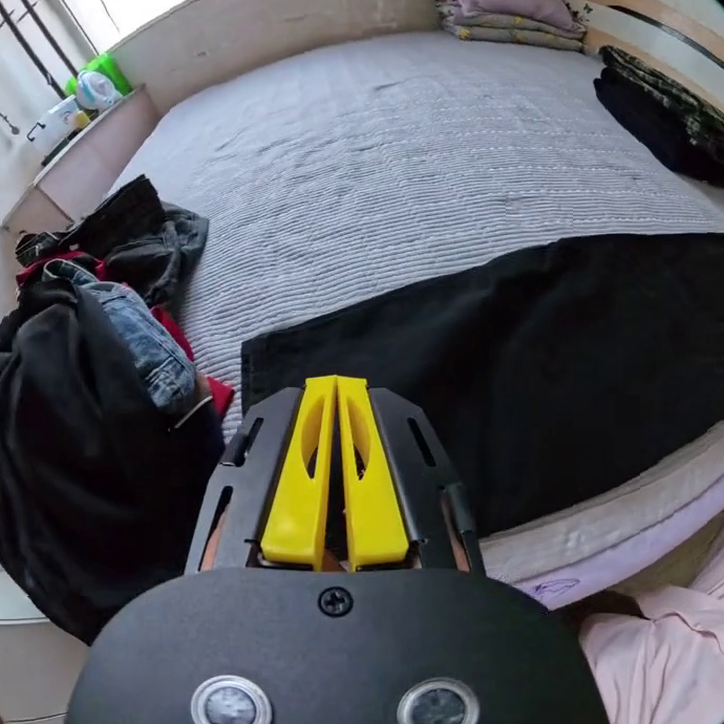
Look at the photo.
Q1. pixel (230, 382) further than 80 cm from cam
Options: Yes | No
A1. No

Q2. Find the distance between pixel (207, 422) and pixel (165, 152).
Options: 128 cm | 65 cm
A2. 128 cm

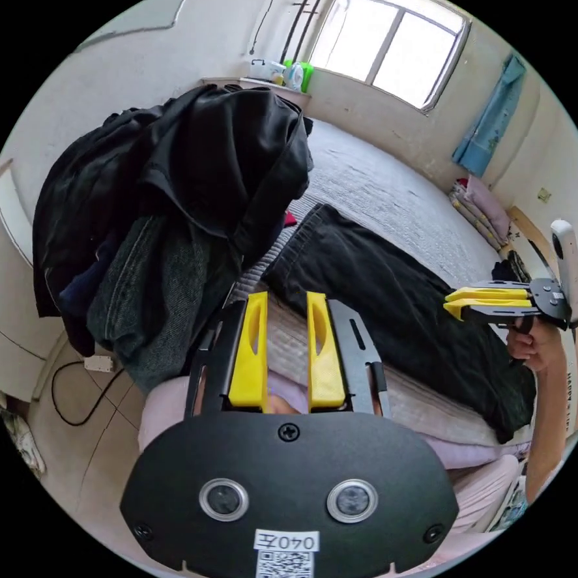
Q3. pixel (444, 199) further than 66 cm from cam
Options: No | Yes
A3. Yes

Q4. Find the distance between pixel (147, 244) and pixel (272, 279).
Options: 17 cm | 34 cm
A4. 17 cm

